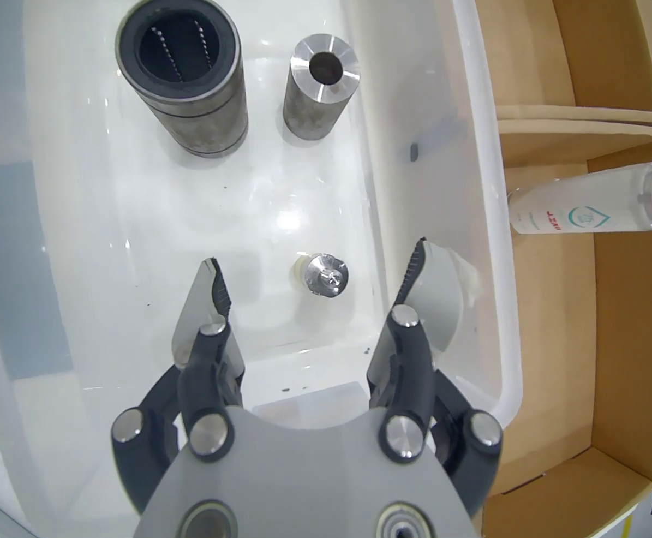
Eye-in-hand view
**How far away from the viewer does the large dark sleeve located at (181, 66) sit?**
~126 mm.

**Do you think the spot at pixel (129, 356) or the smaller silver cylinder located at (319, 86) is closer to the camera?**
The smaller silver cylinder located at (319, 86).

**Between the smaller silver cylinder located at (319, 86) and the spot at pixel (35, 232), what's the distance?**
~195 mm.

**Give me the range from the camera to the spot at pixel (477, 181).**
~106 mm.

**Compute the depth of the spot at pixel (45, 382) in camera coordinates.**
~156 mm.

